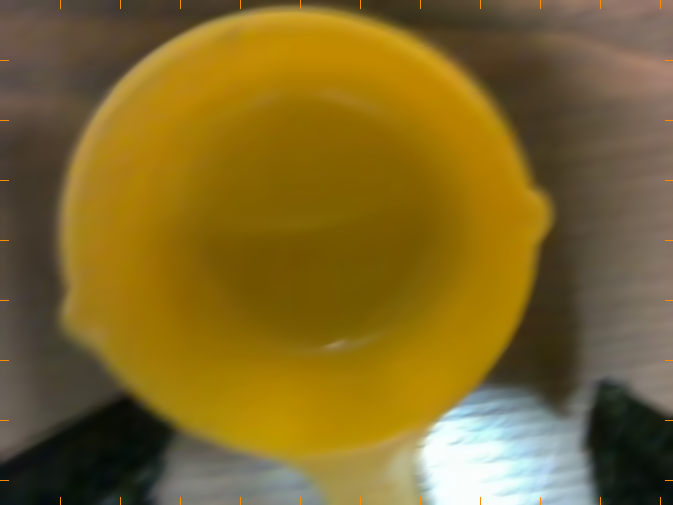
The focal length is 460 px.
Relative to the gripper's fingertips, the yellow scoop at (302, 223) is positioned 2cm left, 4cm up and 2cm forward.
